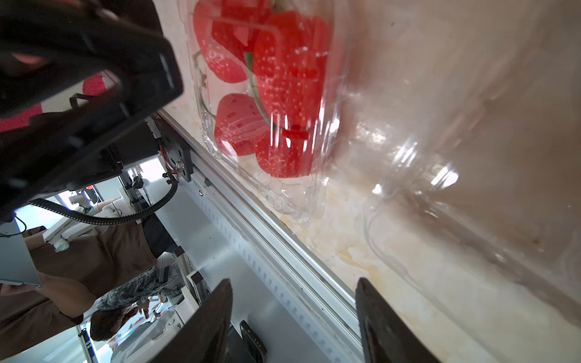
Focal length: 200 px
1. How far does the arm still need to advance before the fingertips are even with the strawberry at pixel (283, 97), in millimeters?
37
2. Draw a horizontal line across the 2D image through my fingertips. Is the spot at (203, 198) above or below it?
above
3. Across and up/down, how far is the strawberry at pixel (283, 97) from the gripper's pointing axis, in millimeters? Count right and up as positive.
-4, 77
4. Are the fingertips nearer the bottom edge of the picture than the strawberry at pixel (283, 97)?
yes
